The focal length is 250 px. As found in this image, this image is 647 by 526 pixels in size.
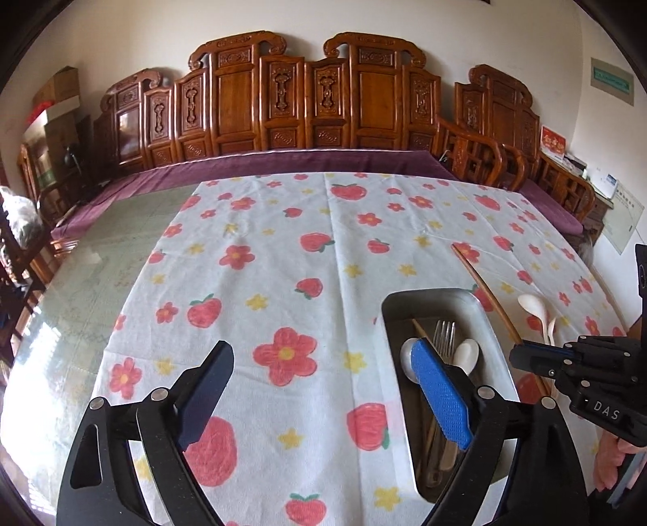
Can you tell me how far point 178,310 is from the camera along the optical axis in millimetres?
296

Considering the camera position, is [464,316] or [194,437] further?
[464,316]

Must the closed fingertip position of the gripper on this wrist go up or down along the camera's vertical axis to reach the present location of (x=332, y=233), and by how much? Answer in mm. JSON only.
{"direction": "up", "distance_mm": 105}

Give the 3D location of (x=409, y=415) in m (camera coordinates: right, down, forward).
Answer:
(0.085, 0.139, 0.208)

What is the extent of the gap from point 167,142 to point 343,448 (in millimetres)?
1509

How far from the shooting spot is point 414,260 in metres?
0.369

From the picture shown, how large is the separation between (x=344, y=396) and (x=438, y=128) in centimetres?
131.4

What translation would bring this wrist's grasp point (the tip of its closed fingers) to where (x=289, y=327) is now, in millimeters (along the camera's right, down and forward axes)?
(-39, 25, 155)

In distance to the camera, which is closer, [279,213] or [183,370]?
[183,370]

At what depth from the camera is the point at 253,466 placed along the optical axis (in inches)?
6.79

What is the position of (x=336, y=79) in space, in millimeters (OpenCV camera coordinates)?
(63, -953, 933)

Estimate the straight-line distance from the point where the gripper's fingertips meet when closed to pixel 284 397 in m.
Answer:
0.134

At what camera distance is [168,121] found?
3.179 ft

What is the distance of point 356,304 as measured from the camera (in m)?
0.309

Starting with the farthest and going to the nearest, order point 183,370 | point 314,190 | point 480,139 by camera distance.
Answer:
point 480,139 > point 314,190 > point 183,370

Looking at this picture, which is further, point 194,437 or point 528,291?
point 528,291

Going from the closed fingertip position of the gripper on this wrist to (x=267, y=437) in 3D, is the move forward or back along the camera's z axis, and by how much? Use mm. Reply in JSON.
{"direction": "forward", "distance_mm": 64}

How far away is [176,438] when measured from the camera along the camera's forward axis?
0.175 ft

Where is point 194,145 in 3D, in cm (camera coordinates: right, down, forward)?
(-68.2, -69.2, 106.1)

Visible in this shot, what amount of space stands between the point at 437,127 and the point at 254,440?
1.409m

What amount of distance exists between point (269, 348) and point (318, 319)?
2.68 inches

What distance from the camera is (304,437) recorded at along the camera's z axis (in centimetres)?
19.6

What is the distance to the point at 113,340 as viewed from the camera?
25.0 centimetres

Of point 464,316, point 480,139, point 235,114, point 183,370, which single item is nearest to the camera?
point 183,370

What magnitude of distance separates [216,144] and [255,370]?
4.054 ft

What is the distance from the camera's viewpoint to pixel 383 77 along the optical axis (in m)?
0.916

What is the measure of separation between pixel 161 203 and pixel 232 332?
467 mm
